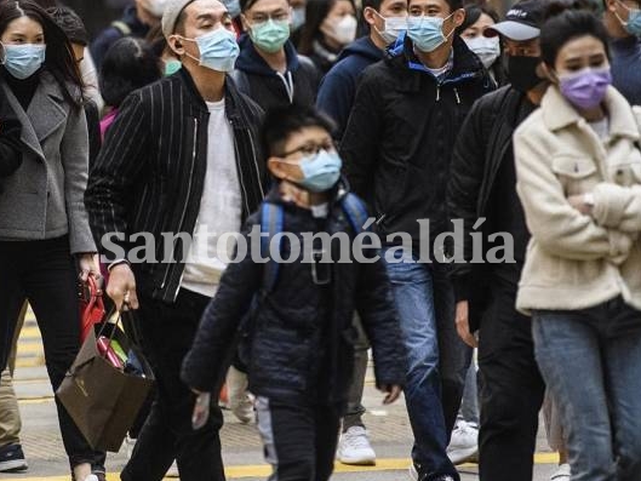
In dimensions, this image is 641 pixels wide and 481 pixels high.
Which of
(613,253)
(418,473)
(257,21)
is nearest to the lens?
(613,253)

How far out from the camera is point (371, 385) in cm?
2349

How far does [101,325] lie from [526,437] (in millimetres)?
2434

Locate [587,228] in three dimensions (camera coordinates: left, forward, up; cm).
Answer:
(-83, 1199, 4)

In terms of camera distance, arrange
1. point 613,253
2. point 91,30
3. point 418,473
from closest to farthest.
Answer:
point 613,253 < point 418,473 < point 91,30

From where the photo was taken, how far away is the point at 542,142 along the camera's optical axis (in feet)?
40.2

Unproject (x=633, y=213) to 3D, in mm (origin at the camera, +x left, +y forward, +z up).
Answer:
(-966, 11972, 82)

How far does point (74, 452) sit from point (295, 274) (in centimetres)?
368

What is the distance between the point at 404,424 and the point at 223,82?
643 cm

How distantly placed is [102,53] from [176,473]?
8881 mm

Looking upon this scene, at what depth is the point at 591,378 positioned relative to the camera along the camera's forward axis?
12.3m

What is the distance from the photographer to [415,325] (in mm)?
16189

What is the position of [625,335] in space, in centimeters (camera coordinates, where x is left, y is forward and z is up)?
(-97, 1226, -30)

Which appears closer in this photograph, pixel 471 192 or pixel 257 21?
pixel 471 192

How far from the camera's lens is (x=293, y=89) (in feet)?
67.3

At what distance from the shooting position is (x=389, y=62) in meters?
16.6

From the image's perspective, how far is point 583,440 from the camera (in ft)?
40.3

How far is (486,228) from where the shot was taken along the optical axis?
1348 centimetres

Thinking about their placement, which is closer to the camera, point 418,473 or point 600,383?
point 600,383

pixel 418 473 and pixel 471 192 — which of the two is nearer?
pixel 471 192

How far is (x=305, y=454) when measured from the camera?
12266 mm

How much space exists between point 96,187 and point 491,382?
179 cm

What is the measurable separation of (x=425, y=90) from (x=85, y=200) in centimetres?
259
